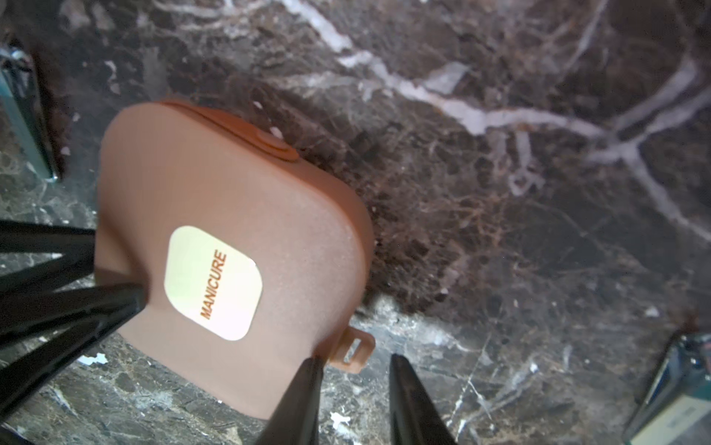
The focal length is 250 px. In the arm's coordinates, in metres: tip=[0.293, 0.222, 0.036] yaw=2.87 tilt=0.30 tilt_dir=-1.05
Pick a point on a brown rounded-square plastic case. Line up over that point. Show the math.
Brown rounded-square plastic case: pixel (193, 169)
Going straight down, the gripper lands at: (356, 361)
Offset right in the picture ≈ -0.056 m
Offset up in the picture ≈ 0.070 m
Picture right, in the arm's axes = (cos(yaw), sin(yaw)) = (cos(2.87), sin(2.87)) = (-0.963, 0.268)
Picture up, in the arm's axes = (-sin(yaw), cos(yaw)) = (-0.268, -0.963)
Move = offset right * picture right + offset up * picture up = -0.056 * (-0.963, 0.268) + 0.070 * (-0.268, -0.963) = (0.035, -0.082) m
Goal = tip + move = (0.293, 0.222) + (0.035, -0.082) = (0.328, 0.140) m
Length of the move = sqrt(0.035^2 + (-0.082)^2) = 0.089 m
Lined up before moving (within 0.02 m)? 0.089 >= 0.02, so no
